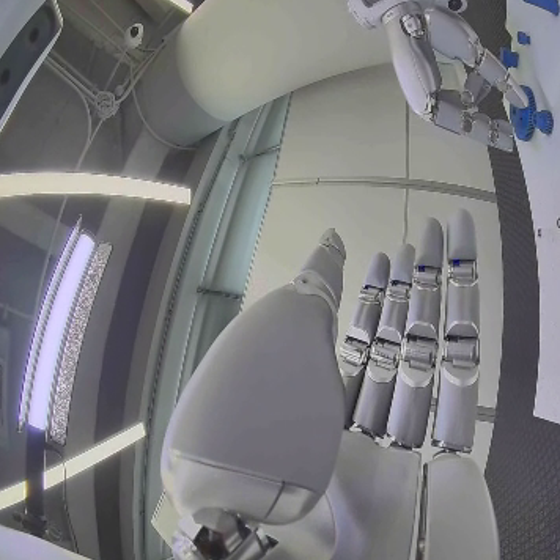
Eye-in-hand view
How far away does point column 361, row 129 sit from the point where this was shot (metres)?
1.097 metres.
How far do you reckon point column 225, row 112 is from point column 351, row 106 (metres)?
0.973 metres.
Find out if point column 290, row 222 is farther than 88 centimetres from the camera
Yes.
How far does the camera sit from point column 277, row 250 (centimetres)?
120.0 centimetres.
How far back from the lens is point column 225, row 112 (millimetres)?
1526 millimetres.
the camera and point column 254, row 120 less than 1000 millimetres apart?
No.
